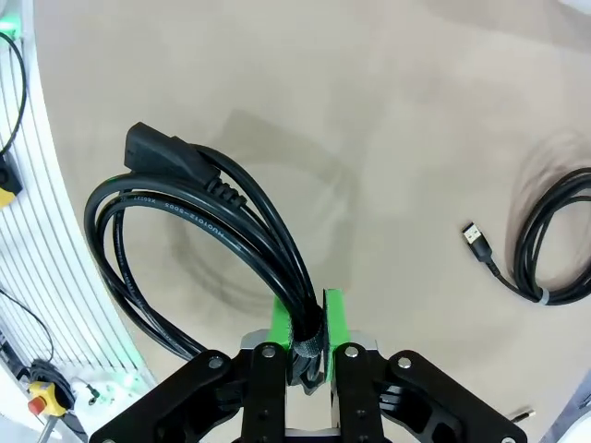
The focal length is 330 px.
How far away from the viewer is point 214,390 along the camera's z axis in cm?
9.1

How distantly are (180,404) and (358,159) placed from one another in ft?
0.590

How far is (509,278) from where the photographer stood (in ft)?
0.831

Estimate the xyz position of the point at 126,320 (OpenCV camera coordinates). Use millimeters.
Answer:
(-165, 87, 286)

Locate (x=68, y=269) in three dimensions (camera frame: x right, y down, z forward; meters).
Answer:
(-0.366, 0.062, 0.447)

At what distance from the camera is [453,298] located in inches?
10.36

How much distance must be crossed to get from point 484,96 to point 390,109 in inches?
2.75

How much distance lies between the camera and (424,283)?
256 millimetres

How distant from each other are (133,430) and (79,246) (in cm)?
45.6

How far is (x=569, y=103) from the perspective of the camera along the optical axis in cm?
18.3

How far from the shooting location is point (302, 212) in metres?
0.232

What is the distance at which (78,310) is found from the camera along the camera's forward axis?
0.486 m

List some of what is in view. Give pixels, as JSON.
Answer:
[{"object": "coiled USB cable", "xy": [530, 290]}, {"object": "coiled black power cable", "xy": [230, 205]}]

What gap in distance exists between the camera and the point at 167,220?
23.8cm

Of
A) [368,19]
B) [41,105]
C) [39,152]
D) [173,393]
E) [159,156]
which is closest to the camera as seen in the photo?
[173,393]

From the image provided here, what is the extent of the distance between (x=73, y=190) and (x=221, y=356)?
0.215 m

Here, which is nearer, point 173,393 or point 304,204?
point 173,393

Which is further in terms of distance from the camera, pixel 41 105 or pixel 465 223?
pixel 41 105
